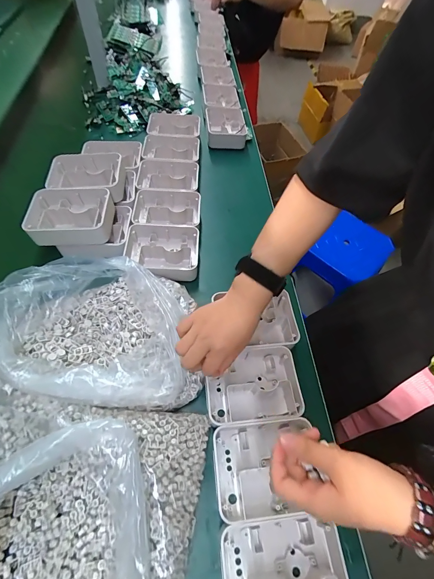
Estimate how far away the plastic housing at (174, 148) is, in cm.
66.5
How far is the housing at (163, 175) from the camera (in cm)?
62.1
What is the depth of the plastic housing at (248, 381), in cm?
41.5
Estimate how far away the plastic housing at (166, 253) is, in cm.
52.5
